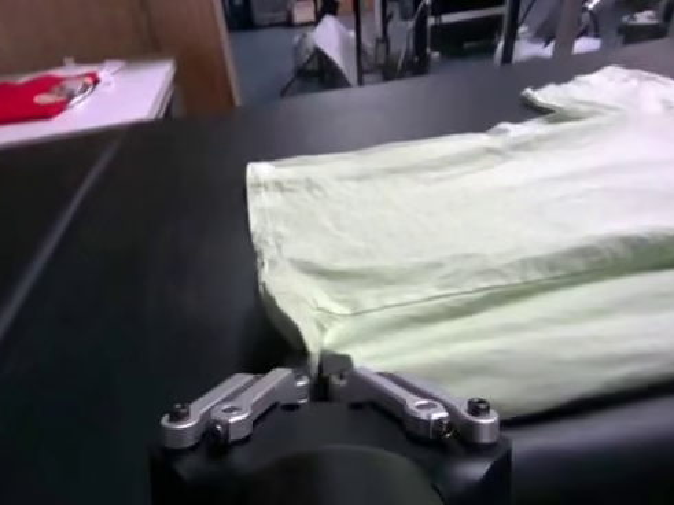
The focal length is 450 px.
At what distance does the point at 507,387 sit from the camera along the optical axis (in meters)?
0.249

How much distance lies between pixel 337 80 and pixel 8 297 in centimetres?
330.2

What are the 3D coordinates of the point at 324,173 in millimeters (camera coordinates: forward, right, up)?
(422, -12, 73)

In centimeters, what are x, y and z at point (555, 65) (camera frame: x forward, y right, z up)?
(66.0, 30.6, 26.3)

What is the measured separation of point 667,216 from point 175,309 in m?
0.341

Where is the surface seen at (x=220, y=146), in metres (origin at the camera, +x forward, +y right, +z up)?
(0.527, -0.139, 0.126)

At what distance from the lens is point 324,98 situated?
2.083 ft

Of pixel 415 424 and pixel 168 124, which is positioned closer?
pixel 415 424

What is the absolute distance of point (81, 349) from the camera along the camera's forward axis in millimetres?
269

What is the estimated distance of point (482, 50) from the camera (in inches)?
145.84

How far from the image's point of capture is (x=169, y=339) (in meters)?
0.272

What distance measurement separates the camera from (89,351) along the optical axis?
0.267 metres

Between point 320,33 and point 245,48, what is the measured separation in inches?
81.20

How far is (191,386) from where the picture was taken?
24.1 cm

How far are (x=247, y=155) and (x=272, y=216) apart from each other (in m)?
0.157

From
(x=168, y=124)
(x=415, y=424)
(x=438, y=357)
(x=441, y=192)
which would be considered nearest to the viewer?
(x=415, y=424)

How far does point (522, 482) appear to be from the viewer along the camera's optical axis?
192 mm

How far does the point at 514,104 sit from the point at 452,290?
14.19 inches

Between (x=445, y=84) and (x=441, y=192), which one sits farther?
(x=445, y=84)

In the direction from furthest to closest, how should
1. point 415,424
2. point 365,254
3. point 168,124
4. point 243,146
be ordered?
point 168,124
point 243,146
point 365,254
point 415,424

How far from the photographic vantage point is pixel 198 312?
0.954 ft

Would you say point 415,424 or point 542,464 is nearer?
point 415,424

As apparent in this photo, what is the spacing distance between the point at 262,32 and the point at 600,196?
18.996ft
